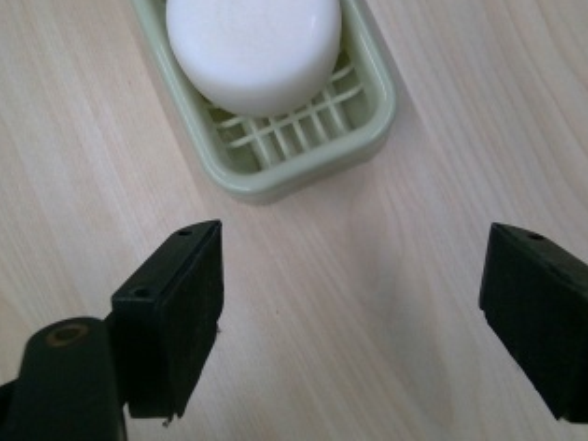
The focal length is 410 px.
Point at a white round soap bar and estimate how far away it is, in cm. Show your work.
Pixel: (251, 42)
Edges: (174, 55), (336, 55)
Size in the image = 336 - 174 = 162 px
Physical size: about 6.0 cm
Depth = focal length * physical size / size in the image = 410 * 6.0 / 162 = 15.2 cm
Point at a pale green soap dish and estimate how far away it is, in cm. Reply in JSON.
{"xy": [292, 165], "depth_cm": 16.4}
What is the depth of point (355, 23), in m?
0.166
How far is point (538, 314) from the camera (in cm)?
7.9
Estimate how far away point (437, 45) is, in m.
0.198
